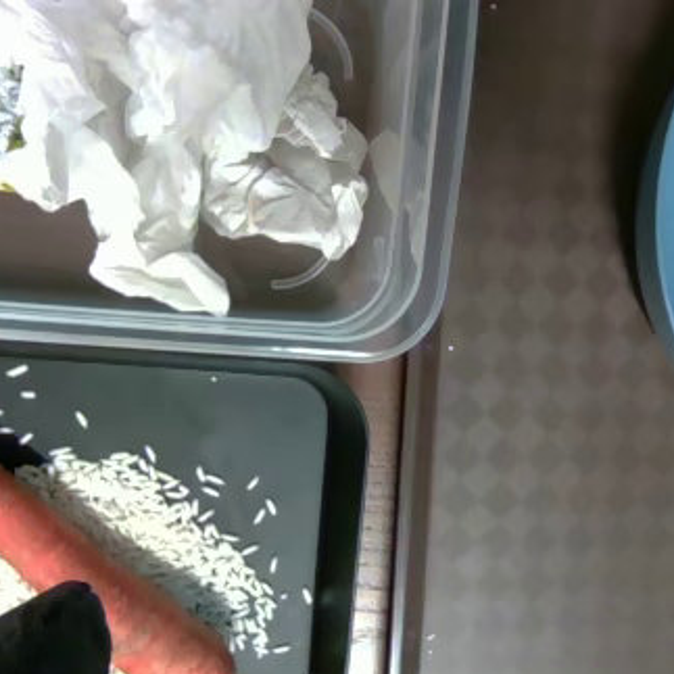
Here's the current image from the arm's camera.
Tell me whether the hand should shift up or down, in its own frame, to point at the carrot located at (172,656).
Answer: down
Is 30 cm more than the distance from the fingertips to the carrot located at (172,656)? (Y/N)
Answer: Y
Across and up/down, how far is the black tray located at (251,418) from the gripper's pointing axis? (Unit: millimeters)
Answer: 61 to the left and 51 down
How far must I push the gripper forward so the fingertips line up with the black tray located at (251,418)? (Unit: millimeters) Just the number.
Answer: 145
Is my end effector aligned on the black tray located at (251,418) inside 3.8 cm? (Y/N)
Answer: N
